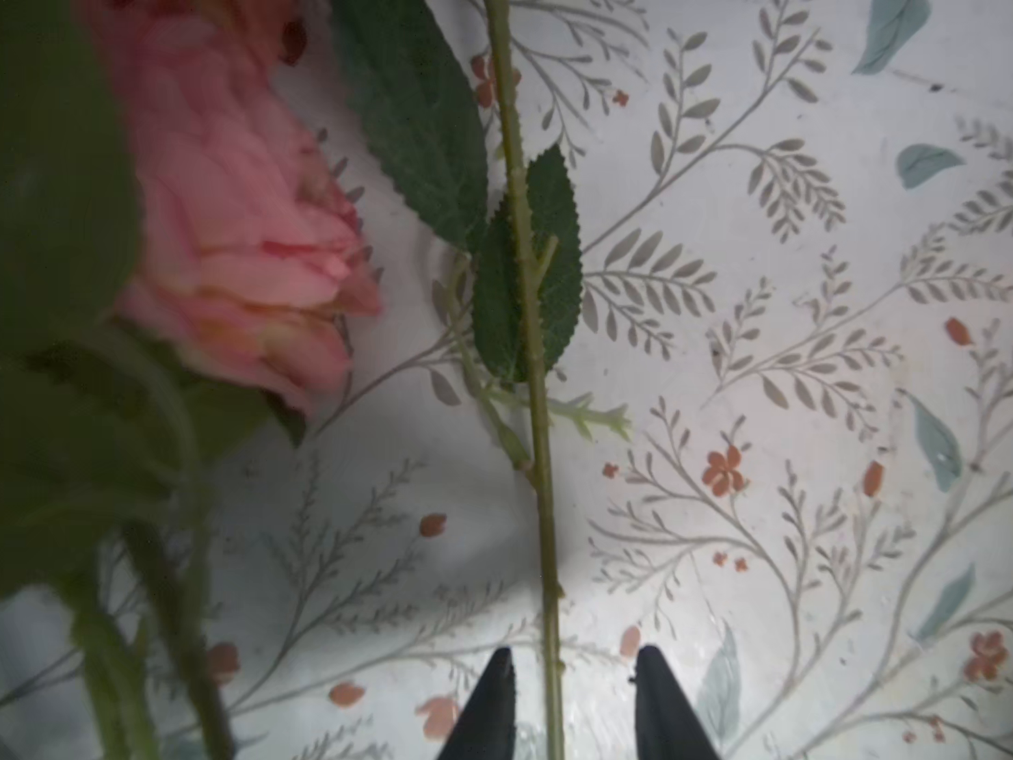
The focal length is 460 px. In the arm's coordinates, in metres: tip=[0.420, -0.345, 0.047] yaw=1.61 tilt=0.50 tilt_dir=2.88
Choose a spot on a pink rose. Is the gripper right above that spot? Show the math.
Pink rose: pixel (251, 271)
Spot straight below the gripper: (553, 616)
Error right in the picture ≈ -0.052 m
Error up in the picture ≈ 0.072 m
Picture right, in the arm's axes = (cos(yaw), sin(yaw)) = (cos(1.61), sin(1.61)) = (-0.039, 0.999)
Picture up, in the arm's axes = (-sin(yaw), cos(yaw)) = (-0.999, -0.039)
Move = error right · picture right + error up · picture up = -0.052 · (-0.039, 0.999) + 0.072 · (-0.999, -0.039) = (-0.070, -0.055) m
New position = tip + move = (0.420, -0.345) + (-0.070, -0.055) = (0.350, -0.400) m
Length of the move = √((-0.070)² + (-0.055)²) = 0.089 m
Lined up (within 0.02 m)? 0.089 ≥ 0.02, so no
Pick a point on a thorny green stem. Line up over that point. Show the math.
Thorny green stem: pixel (511, 166)
Spot straight below the gripper: (553, 616)
Error right in the picture ≈ -0.010 m
Error up in the picture ≈ 0.106 m
Picture right, in the arm's axes = (cos(yaw), sin(yaw)) = (cos(1.61), sin(1.61)) = (-0.039, 0.999)
Picture up, in the arm's axes = (-sin(yaw), cos(yaw)) = (-0.999, -0.039)
Move = error right · picture right + error up · picture up = -0.010 · (-0.039, 0.999) + 0.106 · (-0.999, -0.039) = (-0.106, -0.014) m
New position = tip + move = (0.420, -0.345) + (-0.106, -0.014) = (0.314, -0.359) m
Length of the move = √((-0.106)² + (-0.014)²) = 0.107 m
Lined up already (within 0.02 m)? 0.107 ≥ 0.02, so no
